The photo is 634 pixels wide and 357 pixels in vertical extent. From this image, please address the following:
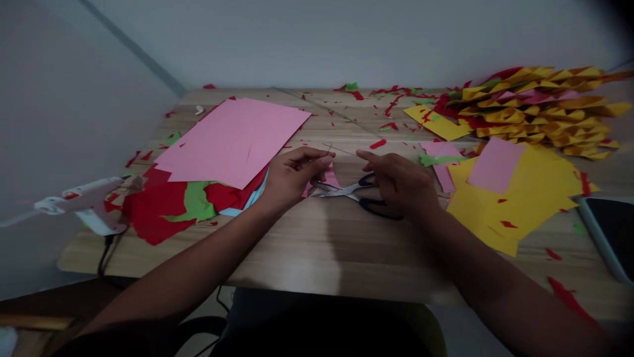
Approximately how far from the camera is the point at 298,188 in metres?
0.194

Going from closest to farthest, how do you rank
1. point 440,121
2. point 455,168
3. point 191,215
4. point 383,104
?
point 191,215, point 455,168, point 440,121, point 383,104

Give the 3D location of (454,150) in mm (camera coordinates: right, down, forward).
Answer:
(283, -71, 320)

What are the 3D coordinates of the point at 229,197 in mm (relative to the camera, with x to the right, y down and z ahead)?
(-159, 51, 283)

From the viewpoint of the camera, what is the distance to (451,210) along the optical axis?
26.8 cm

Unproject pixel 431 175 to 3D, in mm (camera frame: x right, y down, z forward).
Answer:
(138, -2, 186)

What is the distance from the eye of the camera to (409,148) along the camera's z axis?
0.331m

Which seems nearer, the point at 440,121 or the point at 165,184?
the point at 165,184

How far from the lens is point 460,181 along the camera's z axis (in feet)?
0.950

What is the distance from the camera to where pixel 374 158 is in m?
0.185

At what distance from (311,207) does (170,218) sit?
241 millimetres

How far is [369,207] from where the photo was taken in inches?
10.44

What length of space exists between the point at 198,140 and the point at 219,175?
0.143 metres

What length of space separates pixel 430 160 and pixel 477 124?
170 mm

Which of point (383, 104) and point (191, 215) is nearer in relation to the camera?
point (191, 215)

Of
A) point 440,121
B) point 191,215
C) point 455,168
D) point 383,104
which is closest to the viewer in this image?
point 191,215

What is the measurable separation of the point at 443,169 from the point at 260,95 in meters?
0.511

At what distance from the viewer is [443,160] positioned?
305mm

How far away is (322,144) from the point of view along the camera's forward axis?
0.344 meters

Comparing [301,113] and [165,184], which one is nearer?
[165,184]

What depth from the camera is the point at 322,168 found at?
7.80 inches

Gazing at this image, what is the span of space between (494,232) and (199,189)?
0.519 metres

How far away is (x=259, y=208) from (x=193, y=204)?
0.179 meters
